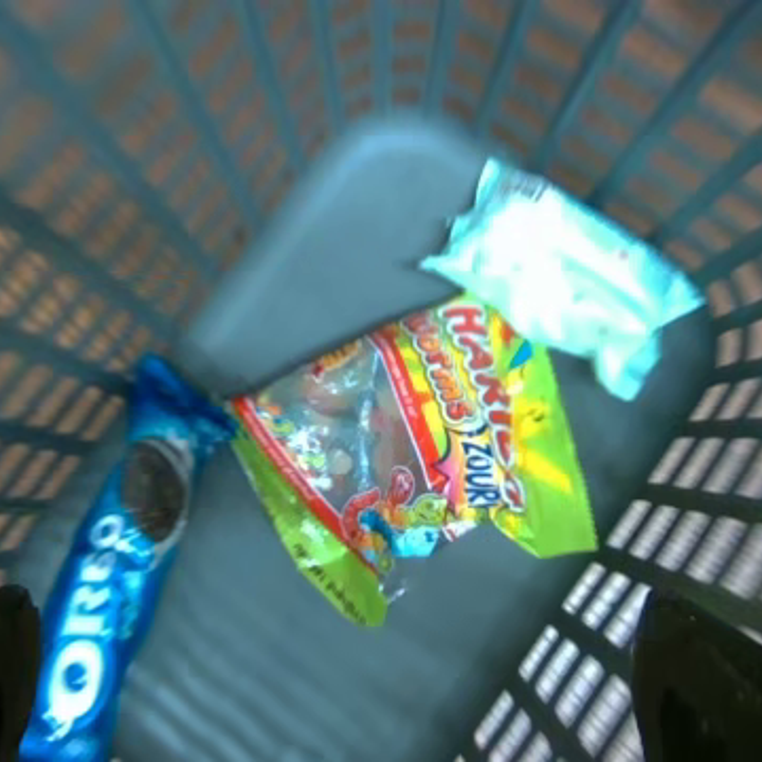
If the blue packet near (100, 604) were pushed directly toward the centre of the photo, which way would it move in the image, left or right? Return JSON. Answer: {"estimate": "right"}
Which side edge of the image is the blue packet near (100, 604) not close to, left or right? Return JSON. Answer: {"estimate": "right"}
